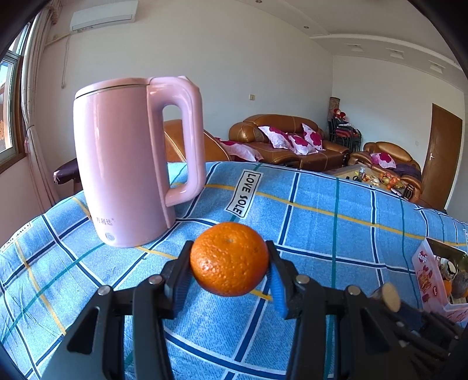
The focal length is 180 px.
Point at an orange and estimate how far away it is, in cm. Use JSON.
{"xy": [230, 259], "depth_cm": 8.6}
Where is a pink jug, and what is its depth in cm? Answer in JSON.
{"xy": [117, 115], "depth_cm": 14.8}
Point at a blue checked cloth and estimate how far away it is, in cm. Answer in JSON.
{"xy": [343, 232], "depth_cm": 23.2}
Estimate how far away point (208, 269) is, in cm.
8.5
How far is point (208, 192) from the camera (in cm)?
31.0
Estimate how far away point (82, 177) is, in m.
0.172
